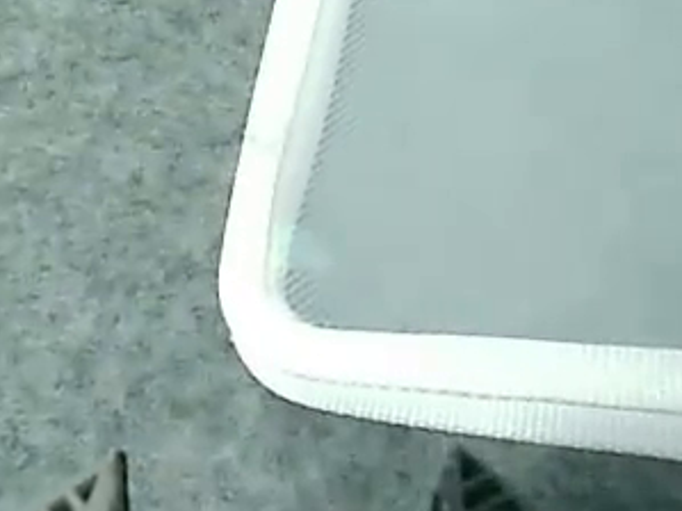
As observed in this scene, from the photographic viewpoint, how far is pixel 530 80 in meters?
0.20

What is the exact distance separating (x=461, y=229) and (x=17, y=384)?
86 millimetres

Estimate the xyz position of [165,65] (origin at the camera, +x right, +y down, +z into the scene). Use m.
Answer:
(-0.035, -0.038, 0.207)

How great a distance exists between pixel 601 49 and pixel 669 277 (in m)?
0.05

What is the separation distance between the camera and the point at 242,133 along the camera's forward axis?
0.20 metres

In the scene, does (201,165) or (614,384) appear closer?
(614,384)

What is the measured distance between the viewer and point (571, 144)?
0.650 feet

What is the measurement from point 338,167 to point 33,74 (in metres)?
0.07

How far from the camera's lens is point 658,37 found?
20.6 cm

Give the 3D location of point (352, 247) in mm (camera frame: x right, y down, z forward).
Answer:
(2, -1, 190)

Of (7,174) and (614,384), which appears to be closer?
(614,384)

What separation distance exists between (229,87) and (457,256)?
5.6 centimetres

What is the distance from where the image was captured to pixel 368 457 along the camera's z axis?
175 millimetres

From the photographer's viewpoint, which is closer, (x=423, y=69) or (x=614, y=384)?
(x=614, y=384)

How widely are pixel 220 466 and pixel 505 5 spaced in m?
0.10

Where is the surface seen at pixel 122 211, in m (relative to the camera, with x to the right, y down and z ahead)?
(-0.042, -0.009, 0.195)

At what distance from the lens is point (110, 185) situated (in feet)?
0.65

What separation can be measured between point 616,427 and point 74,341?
0.09 m

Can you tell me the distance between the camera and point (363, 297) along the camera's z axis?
7.30 inches

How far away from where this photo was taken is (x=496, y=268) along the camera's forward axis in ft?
0.62

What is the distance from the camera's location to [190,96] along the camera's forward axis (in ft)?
0.67
